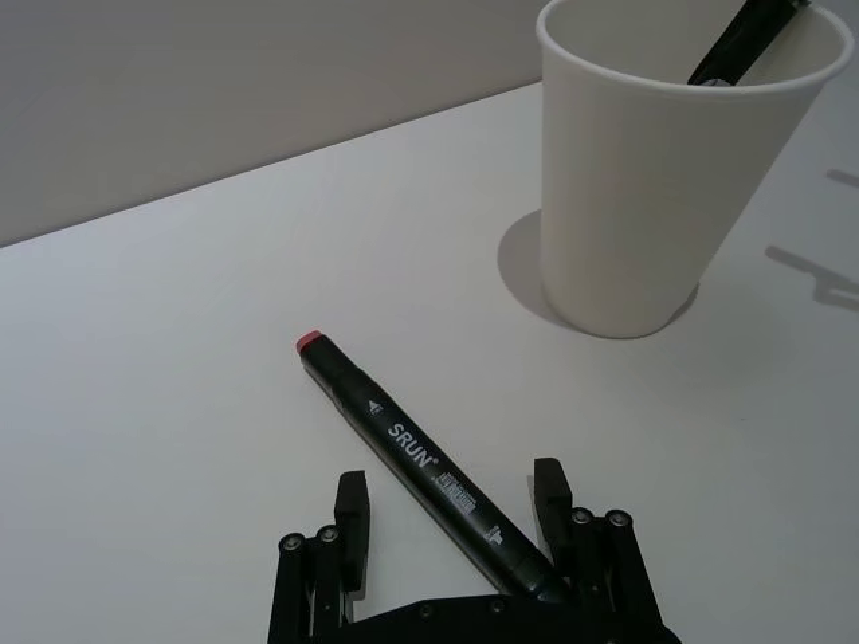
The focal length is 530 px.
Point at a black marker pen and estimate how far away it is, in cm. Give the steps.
Location: (415, 463)
Edges: (410, 490), (446, 455)
Size in pixels = sqrt((446 - 410)**2 + (490 - 455)**2) = 50 px
Physical size ~ 1.7 cm
Distance = focal length * physical size / size in pixels = 530 * 1.7 / 50 = 18.0 cm
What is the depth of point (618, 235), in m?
0.175
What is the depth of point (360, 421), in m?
0.186
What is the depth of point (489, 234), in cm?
27.5
